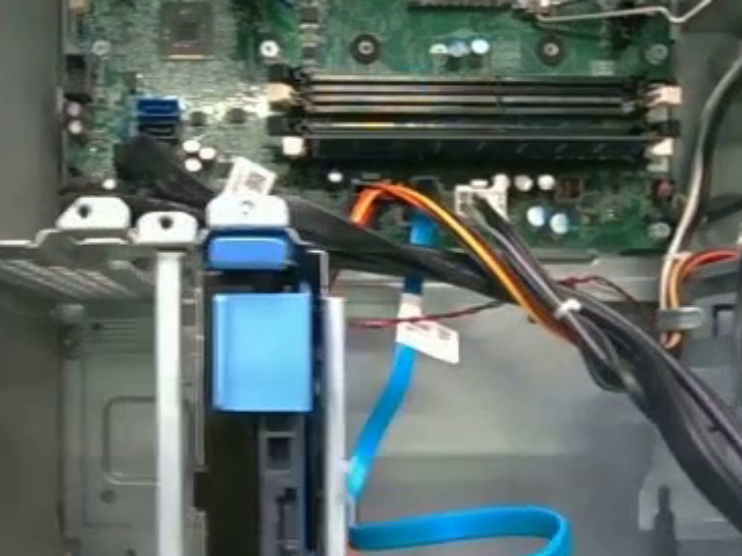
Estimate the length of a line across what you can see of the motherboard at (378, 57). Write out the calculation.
Actual size ≈ 24.2 cm
Opposite edges: (67, 52), (670, 62)
Size in the image = sqrt((670 - 67)^2 + (62 - 52)^2) = 603 px
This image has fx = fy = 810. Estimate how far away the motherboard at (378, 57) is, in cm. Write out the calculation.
Distance from the camera = focal length * actual size / size in the image = 810 * 24.2 / 603 = 32.5 cm
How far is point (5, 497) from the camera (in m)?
0.250
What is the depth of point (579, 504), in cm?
34.1
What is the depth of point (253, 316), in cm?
18.0
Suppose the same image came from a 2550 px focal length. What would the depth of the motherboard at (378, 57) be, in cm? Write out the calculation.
Distance from the camera = focal length * actual size / size in the image = 2550 * 24.2 / 603 = 102.3 cm
